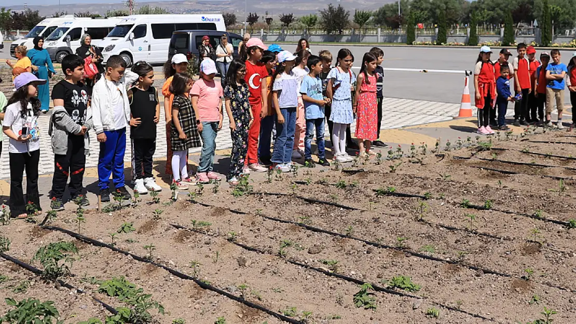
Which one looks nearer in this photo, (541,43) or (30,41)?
(30,41)

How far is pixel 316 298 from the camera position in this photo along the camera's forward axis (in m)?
5.66

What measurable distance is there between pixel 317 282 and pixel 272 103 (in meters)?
4.34

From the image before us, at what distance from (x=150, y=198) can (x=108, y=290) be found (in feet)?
10.2

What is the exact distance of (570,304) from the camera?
5.45 meters

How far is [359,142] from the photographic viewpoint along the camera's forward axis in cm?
1116

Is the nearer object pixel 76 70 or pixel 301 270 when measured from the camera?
pixel 301 270

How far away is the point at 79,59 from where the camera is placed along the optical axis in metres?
7.95

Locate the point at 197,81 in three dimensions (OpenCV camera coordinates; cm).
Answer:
(-112, -99, 913)

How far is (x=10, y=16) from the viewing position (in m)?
78.1

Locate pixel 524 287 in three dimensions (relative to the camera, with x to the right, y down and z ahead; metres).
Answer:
(1.84, 0.98, 5.76)

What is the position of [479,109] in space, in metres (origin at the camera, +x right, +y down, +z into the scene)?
(3.41, -0.93, 13.20)

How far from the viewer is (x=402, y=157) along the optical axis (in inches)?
429

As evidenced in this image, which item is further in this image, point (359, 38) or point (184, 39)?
point (359, 38)

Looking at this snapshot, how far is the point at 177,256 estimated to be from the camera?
6562mm

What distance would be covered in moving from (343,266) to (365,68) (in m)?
4.98

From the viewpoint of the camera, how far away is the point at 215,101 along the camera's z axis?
9.16m

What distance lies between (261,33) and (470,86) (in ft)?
185

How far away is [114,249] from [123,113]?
2211 millimetres

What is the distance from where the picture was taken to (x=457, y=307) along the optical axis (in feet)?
17.7

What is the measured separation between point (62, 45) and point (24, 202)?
26.4 metres

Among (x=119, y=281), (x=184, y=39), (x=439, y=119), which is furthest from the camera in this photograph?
(x=184, y=39)

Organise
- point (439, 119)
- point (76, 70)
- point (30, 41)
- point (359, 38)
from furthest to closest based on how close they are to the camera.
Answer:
point (359, 38) > point (30, 41) > point (439, 119) > point (76, 70)
